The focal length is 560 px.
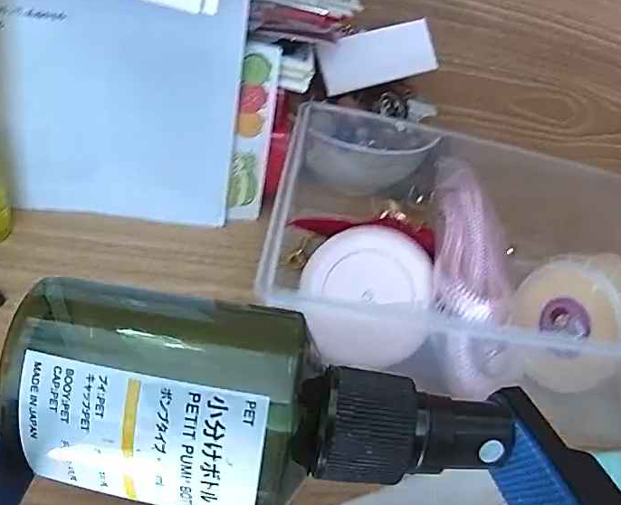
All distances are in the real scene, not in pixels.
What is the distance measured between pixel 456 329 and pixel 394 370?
0.033m

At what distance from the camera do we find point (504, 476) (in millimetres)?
102

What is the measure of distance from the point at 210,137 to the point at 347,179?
9.2 centimetres

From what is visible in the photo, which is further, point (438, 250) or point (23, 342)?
point (438, 250)

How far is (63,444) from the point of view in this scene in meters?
0.086

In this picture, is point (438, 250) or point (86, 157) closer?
point (438, 250)

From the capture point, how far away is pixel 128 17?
247 mm

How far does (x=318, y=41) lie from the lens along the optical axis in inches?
11.34

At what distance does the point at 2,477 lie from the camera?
84 mm

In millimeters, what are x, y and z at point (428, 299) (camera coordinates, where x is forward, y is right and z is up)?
(229, 50, -19)

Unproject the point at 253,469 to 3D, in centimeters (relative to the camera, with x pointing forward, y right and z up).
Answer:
(8.7, -0.9, -3.6)

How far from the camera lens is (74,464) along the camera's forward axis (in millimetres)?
86

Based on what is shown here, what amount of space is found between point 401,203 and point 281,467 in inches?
10.98

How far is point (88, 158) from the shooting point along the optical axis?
0.296 metres

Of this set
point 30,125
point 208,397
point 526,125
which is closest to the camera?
point 208,397

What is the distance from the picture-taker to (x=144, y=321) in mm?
92

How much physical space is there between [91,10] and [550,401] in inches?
11.14

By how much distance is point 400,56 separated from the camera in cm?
32.6

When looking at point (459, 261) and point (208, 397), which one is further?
point (459, 261)

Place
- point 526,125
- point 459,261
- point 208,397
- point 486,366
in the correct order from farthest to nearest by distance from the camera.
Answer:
point 526,125, point 459,261, point 486,366, point 208,397

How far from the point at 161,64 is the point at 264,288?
143 mm

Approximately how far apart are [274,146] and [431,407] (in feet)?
0.783

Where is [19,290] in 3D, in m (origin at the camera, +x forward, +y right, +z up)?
(0.260, -0.150, -0.021)
